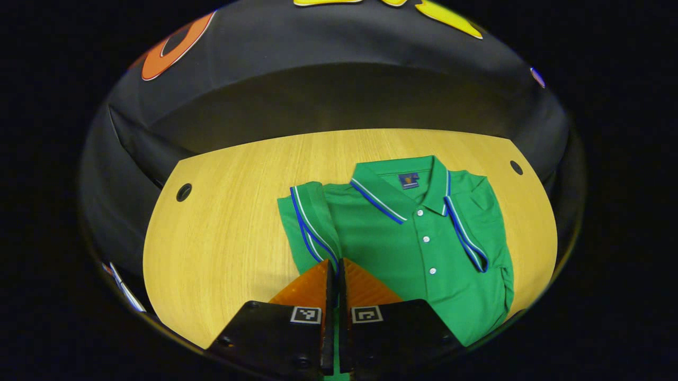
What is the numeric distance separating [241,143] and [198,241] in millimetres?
251

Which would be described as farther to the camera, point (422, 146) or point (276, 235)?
point (422, 146)

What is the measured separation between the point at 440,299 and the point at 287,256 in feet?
0.647

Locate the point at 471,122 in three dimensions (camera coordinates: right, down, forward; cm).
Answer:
(31.5, -19.2, 26.8)

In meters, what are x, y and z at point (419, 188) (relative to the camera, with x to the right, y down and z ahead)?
(0.119, -0.011, 0.224)

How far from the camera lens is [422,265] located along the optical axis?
0.537ft

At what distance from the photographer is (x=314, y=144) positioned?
306 mm

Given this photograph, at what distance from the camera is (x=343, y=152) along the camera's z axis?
0.288 metres

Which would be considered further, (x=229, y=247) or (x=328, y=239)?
(x=229, y=247)

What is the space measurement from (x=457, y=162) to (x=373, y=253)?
25.1 centimetres

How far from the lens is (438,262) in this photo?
0.162 meters

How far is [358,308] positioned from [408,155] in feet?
0.907

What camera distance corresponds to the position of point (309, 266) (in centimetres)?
17.5

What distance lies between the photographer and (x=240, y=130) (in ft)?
0.933

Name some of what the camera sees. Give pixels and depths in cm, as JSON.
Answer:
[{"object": "wooden table", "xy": [228, 233], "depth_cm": 21.3}, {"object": "green polo shirt", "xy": [423, 248], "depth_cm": 17.4}]

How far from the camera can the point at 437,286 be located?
0.476ft

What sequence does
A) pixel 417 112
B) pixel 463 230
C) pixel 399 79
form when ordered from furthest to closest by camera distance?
pixel 417 112 > pixel 399 79 > pixel 463 230

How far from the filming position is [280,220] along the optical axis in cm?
22.1
